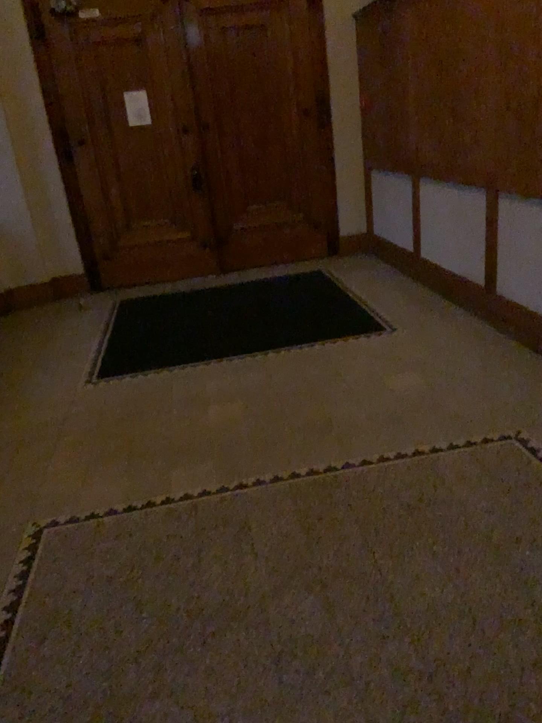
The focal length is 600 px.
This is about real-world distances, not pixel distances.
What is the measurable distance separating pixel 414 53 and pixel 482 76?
1.13 meters

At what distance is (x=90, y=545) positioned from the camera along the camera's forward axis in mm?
2324

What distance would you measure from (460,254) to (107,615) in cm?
341

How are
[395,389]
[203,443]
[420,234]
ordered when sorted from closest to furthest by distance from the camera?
[203,443] → [395,389] → [420,234]

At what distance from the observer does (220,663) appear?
5.71ft

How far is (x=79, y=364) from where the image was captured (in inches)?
167

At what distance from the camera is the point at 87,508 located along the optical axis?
2.57m

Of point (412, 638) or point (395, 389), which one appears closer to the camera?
point (412, 638)

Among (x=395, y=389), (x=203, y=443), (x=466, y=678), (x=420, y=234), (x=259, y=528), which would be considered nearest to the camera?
(x=466, y=678)

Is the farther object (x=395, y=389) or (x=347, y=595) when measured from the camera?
(x=395, y=389)

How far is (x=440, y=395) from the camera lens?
3123mm

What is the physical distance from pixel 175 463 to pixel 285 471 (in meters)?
0.54

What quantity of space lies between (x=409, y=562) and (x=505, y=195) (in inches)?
98.0

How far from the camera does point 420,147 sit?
15.3 feet

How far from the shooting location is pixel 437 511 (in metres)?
2.26

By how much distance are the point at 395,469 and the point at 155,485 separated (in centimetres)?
105

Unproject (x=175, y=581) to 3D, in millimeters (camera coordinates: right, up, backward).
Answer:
(-326, -784, -2076)

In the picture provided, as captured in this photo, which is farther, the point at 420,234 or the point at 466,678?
the point at 420,234

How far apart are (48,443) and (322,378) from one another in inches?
60.6

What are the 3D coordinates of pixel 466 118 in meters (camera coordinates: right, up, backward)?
(1.26, 1.51, -3.88)

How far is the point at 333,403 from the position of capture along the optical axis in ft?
10.4

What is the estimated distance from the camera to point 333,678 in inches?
65.1

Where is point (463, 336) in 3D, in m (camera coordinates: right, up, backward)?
(1.24, 0.11, -3.88)
